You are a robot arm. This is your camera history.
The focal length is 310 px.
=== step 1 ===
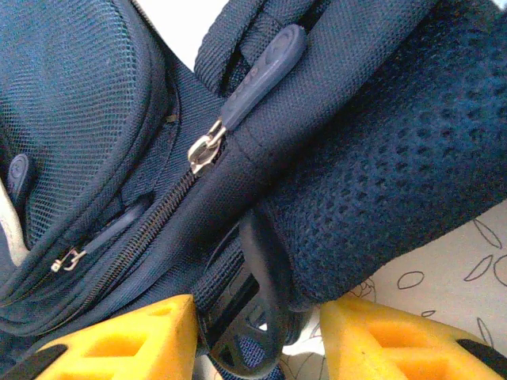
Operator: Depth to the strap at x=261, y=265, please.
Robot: 68 mm.
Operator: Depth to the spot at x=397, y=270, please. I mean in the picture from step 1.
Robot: 96 mm.
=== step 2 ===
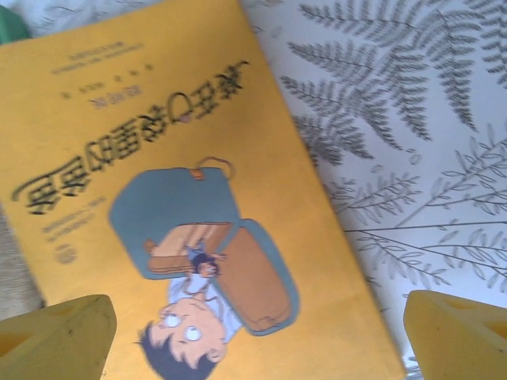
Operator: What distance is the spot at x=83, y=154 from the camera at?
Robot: 152 mm.
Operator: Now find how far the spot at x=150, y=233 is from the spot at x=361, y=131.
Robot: 114 mm.
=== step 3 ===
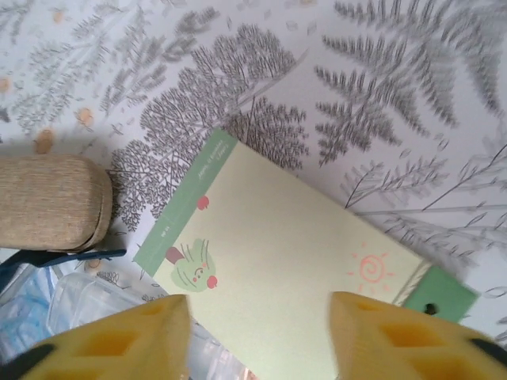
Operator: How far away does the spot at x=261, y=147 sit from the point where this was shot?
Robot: 177 mm.
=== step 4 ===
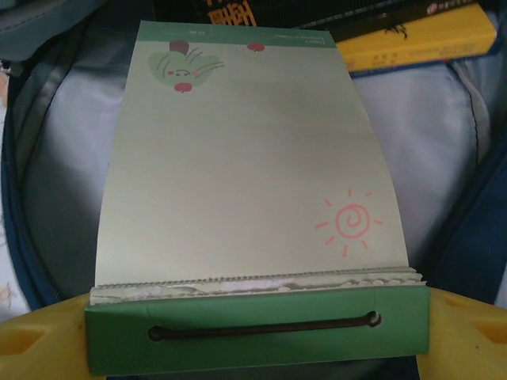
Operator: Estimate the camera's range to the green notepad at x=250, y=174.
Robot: 89 mm.
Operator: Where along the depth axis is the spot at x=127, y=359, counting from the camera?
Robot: 67 mm.
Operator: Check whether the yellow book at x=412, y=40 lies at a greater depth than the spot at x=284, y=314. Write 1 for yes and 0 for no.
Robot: 1
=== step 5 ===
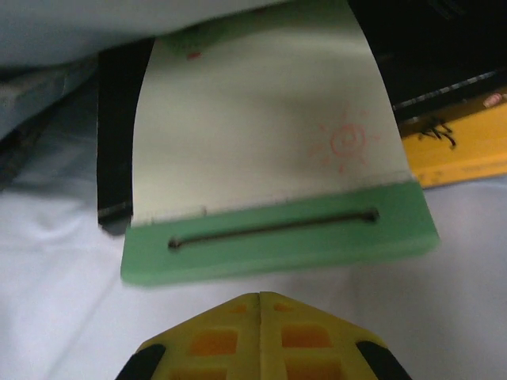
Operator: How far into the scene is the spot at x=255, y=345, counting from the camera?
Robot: 62 mm.
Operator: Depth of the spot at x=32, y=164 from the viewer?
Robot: 190 mm.
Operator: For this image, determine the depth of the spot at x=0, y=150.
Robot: 177 mm.
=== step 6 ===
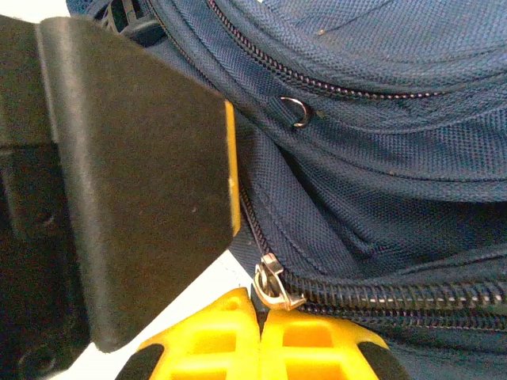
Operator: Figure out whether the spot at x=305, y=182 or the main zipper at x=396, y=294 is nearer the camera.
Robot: The main zipper at x=396, y=294.
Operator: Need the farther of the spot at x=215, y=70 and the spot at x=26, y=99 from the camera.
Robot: The spot at x=215, y=70.
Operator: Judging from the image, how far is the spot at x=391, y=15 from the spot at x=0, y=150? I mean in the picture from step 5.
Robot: 223 mm.
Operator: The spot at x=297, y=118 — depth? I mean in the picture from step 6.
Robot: 87 mm.
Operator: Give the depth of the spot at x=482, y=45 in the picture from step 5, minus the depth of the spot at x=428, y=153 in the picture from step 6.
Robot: 50 mm.
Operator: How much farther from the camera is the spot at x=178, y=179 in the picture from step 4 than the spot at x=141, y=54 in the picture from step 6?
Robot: 33 mm.
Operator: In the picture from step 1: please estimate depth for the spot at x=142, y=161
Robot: 110 mm.
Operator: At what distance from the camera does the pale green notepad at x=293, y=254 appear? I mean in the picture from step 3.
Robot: 149 mm.
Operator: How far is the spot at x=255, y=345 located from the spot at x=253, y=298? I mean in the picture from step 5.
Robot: 22 mm.
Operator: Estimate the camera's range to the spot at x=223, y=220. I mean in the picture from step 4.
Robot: 82 mm.
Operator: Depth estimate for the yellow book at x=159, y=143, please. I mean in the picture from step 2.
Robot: 155 mm.
